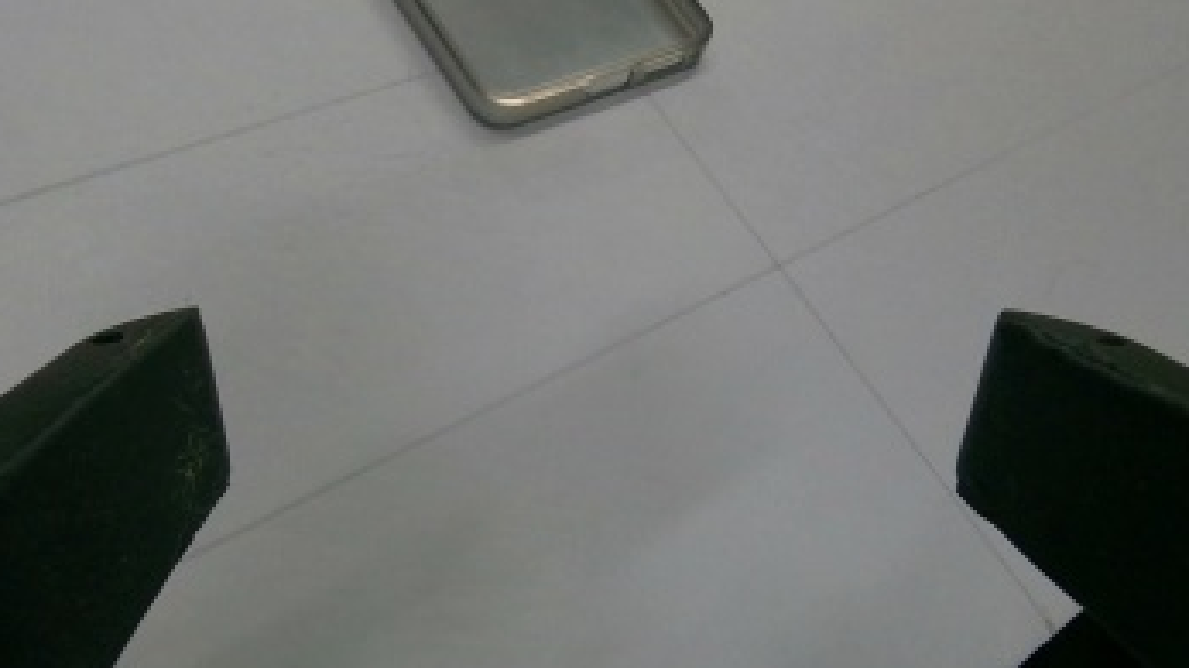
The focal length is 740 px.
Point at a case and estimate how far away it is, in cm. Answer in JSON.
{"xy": [543, 46], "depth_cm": 21.3}
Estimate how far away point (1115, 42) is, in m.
0.262
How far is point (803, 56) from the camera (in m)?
0.232
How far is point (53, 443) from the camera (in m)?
0.061
